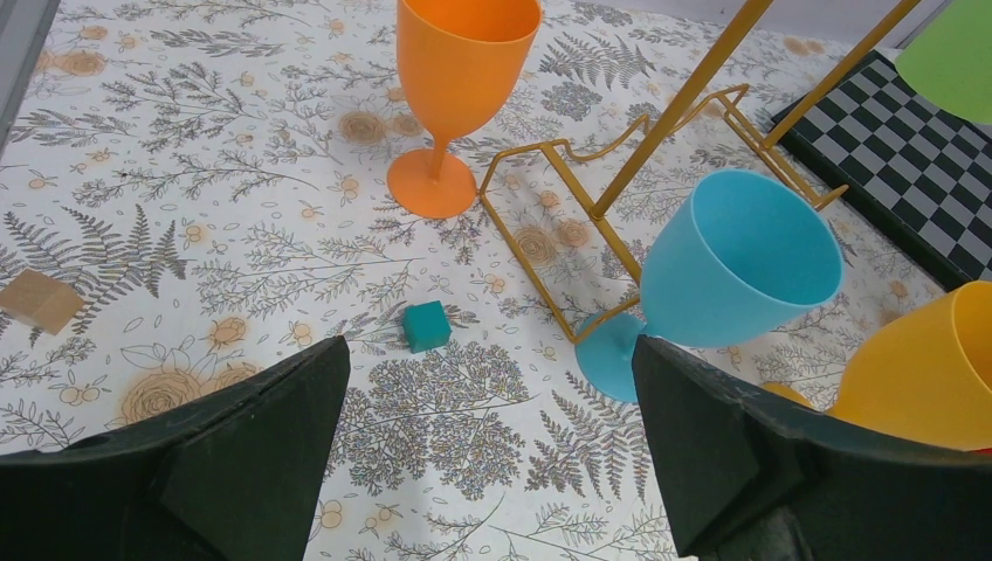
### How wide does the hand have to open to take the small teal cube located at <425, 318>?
roughly 1.2 inches

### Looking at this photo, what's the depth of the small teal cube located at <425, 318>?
13.3 inches or so.

